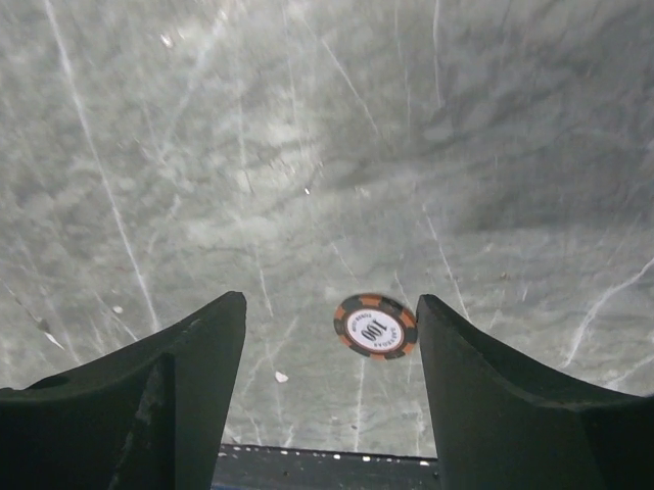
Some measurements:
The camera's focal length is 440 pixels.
Who is nearer to the camera, point (188, 445) or point (640, 279)? -> point (188, 445)
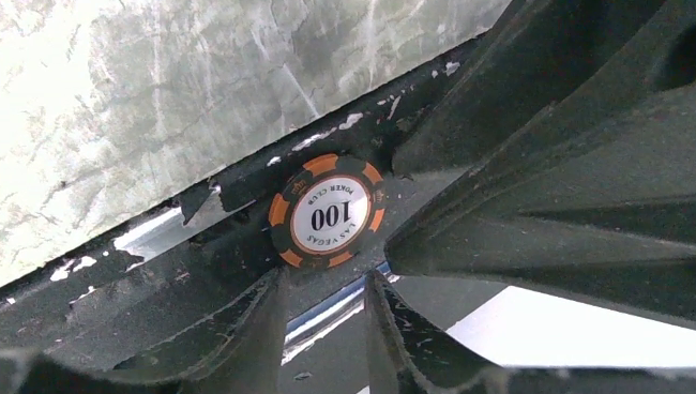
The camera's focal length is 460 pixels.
Who is nearer to the camera, point (586, 85) or point (122, 198)? -> point (586, 85)
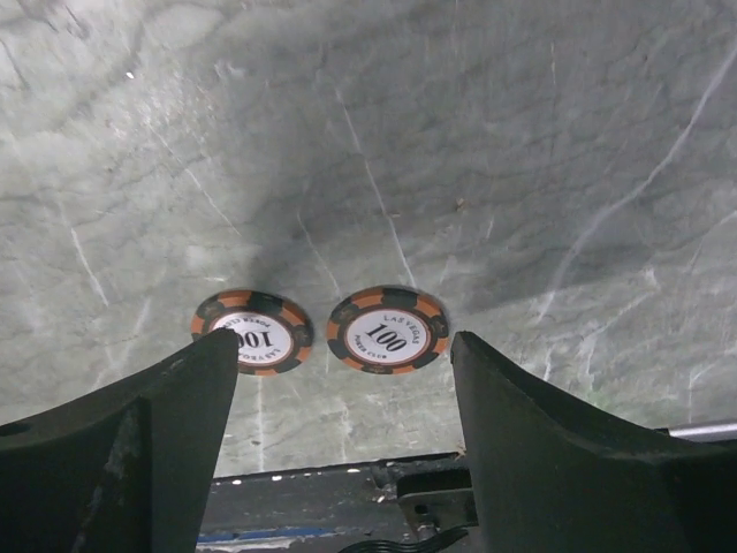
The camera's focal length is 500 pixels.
Who is nearer to the camera, point (255, 324) or point (144, 203)? -> point (144, 203)
